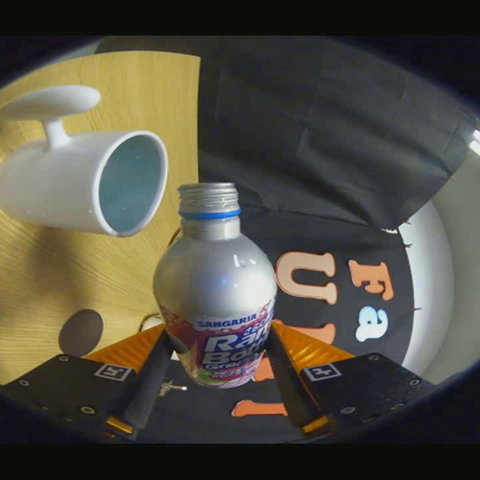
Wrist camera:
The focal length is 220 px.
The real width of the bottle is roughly 61 mm.
